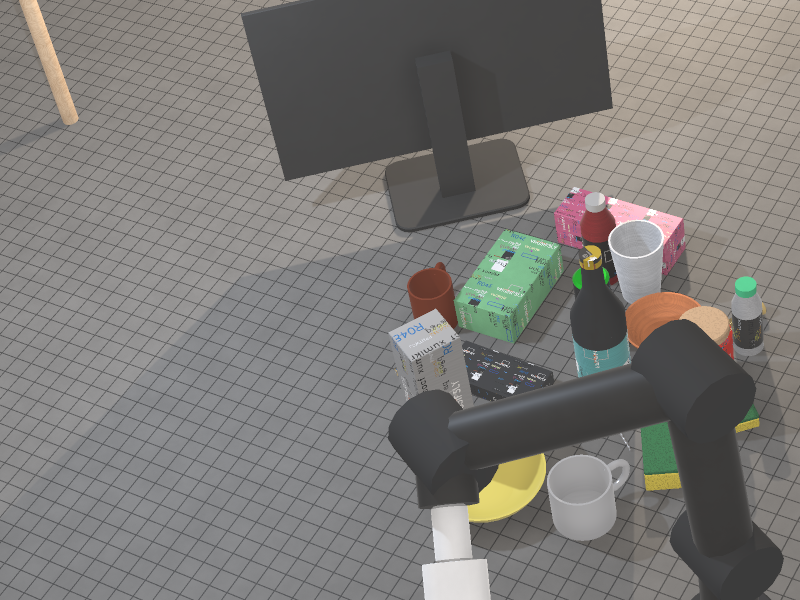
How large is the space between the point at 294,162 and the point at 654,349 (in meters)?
1.10

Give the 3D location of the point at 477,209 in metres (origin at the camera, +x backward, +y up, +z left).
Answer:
(-3.175, 0.145, -0.124)

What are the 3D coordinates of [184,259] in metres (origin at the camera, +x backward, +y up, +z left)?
(-3.217, 0.066, 0.349)

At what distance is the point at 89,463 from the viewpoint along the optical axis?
2937mm

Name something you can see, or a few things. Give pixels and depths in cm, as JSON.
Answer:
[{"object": "monitor", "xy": [426, 91], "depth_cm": 305.1}, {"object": "cup", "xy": [637, 258], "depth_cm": 289.7}]

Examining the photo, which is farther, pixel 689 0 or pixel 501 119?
pixel 689 0

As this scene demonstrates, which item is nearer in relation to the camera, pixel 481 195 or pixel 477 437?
pixel 477 437

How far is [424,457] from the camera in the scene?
232.4cm

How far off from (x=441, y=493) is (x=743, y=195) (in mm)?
1008

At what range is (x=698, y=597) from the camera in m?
2.56

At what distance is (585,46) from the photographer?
3071 millimetres

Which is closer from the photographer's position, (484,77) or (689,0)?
(484,77)

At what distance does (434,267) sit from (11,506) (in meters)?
0.74

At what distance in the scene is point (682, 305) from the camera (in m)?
2.94

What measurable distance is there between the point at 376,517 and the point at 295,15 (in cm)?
75.5

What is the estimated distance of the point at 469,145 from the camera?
129.40 inches

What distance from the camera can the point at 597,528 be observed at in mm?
2680

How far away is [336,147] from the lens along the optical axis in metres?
3.13
